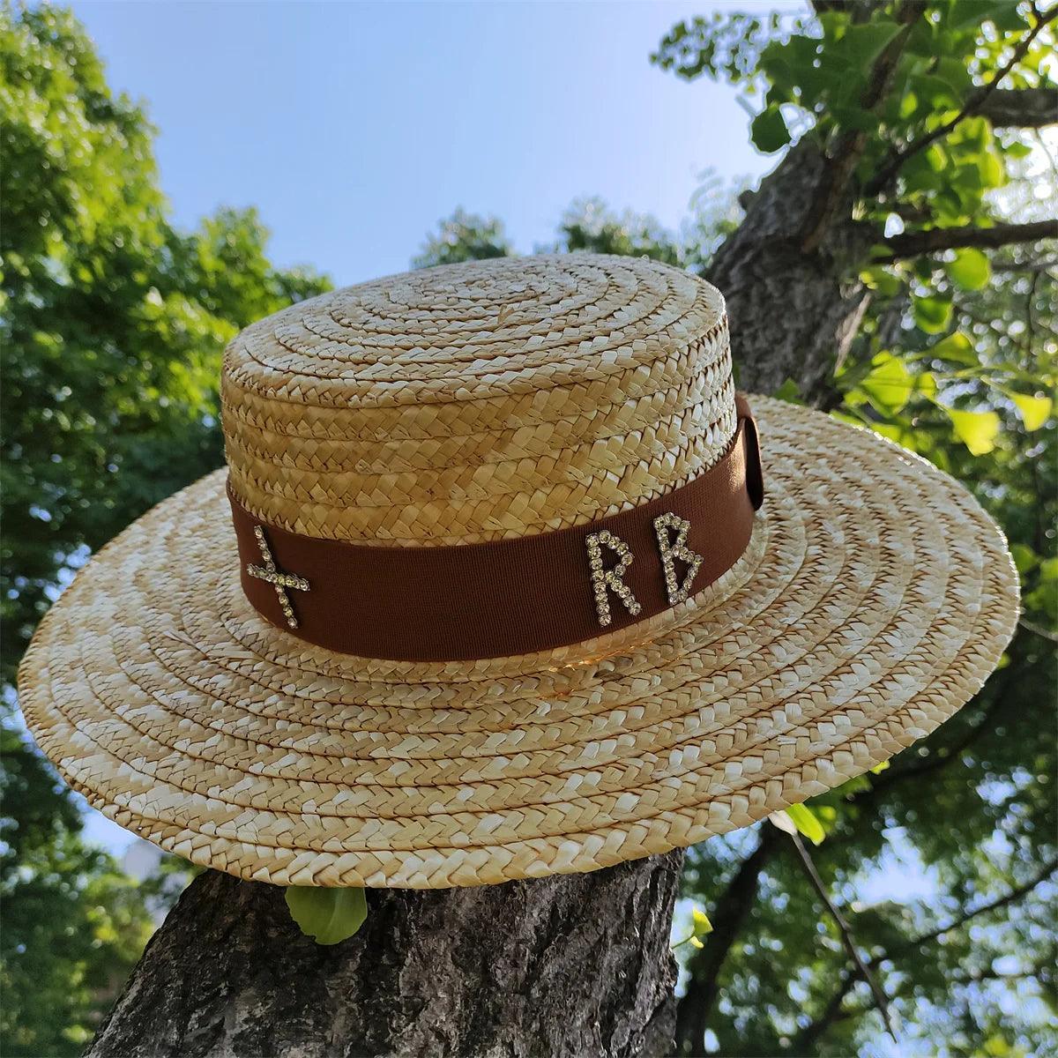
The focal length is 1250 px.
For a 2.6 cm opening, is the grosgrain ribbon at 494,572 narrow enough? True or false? false
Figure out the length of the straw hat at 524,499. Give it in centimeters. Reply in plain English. About 32.2 cm, I think.
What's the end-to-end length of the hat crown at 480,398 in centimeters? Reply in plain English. Approximately 16.7 cm.
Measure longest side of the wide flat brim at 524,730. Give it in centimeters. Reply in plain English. Around 32.5 cm, longest side.
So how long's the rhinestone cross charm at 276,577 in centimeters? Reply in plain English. Maybe 3.8 cm.
